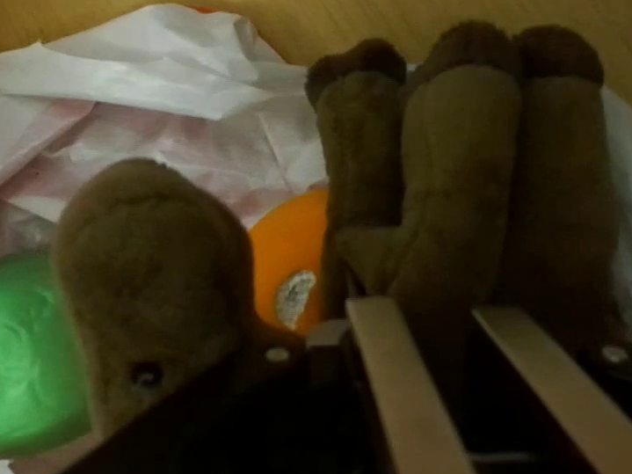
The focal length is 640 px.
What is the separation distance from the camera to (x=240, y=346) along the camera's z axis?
0.394 ft

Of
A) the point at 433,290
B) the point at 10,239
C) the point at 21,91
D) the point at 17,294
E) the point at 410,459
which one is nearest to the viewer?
the point at 410,459

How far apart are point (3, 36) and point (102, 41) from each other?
3.00 inches

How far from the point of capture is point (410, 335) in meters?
0.118

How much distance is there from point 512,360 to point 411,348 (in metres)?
0.017

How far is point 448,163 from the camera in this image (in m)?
0.131

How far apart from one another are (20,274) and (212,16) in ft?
0.376

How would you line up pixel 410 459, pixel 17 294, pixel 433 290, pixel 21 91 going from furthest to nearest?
pixel 21 91 → pixel 17 294 → pixel 433 290 → pixel 410 459

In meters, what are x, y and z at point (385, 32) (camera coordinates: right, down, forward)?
(0.025, -0.074, 0.233)

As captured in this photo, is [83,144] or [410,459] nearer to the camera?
[410,459]

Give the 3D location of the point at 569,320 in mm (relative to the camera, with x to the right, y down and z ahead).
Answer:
(51, 17, 134)

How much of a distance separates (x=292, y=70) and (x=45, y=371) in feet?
0.435

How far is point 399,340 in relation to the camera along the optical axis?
0.114 metres

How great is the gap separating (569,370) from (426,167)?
0.049 m

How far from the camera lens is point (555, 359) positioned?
0.364ft

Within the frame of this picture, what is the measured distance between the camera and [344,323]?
0.128m

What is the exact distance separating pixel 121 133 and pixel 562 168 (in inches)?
6.73

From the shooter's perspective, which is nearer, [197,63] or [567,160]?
[567,160]

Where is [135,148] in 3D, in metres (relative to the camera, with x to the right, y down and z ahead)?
(-0.070, -0.035, 0.248)

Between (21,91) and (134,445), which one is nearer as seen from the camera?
(134,445)

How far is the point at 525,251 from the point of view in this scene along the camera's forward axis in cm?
13.6

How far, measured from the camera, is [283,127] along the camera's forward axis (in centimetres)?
23.0

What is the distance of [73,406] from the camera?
0.213 meters
